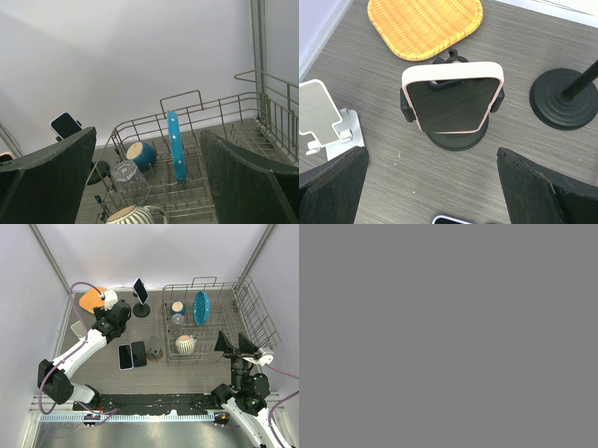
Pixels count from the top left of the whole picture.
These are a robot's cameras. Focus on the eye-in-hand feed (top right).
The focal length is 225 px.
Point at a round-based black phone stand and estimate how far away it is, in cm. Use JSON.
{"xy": [456, 138], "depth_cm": 36.4}
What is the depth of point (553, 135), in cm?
37.0
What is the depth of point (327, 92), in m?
0.299
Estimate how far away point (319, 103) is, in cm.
30.3
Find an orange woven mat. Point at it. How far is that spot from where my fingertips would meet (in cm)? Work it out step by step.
Where the fingertips would meet: pixel (431, 154), depth ≈ 14.9 cm
Orange woven mat: pixel (425, 17), depth ≈ 45.1 cm
Ahead = object depth - fingertip depth = 45.1 - 14.9 = 30.2 cm
Right of the fingertips ≈ -2.0 cm
Down from the fingertips ≈ -23.9 cm
Total distance = √(ahead² + right² + down²) = √(30.2² + (-2.0)² + (-23.9)²) = 38.6 cm
